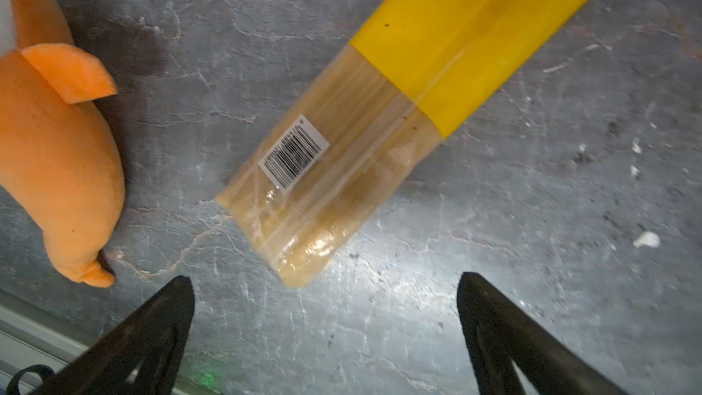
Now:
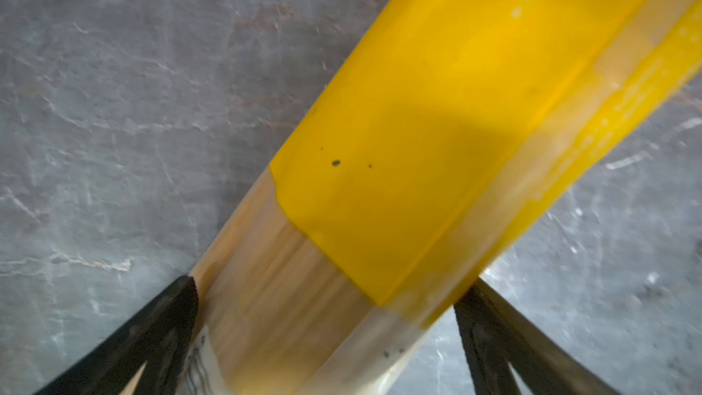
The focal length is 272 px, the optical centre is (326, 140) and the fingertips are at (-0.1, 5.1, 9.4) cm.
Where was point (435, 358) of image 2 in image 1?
[438, 199]
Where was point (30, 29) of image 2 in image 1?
out of view
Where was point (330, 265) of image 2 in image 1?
[378, 73]
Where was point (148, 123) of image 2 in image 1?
[282, 35]
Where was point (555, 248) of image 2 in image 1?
[515, 122]
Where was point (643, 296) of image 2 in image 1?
[578, 160]
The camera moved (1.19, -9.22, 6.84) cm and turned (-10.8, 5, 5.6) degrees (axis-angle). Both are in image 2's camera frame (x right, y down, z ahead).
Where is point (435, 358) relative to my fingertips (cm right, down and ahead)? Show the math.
Same point in image 1: (438, 199)
Lens distortion: small
With the camera's turn undone = (438, 199) rotated by (10.8, -5, -5.6) degrees = (412, 136)
Shift in y = 136 - 358 = -222 px
Pixels from centre = 136 - 140 = -4 px
Depth = (focal length * move down - pixels from centre * move ahead) / shift = (272 * (-9.22) - (-4) * 6.84) / (-222) = (-2507.84 - (-27.36)) / (-222) = -2480.48 / (-222) = 11.2 cm
Right of the camera ~ 4.5 cm
Down from the camera ~ 8.4 cm
Offset = (right, down, depth) - fingertips = (4.5, 8.4, 11.2) - (-0.1, 5.1, 9.4) = (4.6, 3.3, 1.8) cm
Is that point where the fingertips would close? no
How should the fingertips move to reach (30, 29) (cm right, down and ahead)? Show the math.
Same point in image 1: out of view, so can't triangulate
Depth by eye ~ 9.6 cm
Right of the camera ~ -10.5 cm
Down from the camera ~ -3.6 cm
Offset = (right, down, depth) - fingertips = (-10.5, -3.6, 9.6) - (-0.1, 5.1, 9.4) = (-10.4, -8.7, 0.2) cm
Is that point where the fingertips would close? no
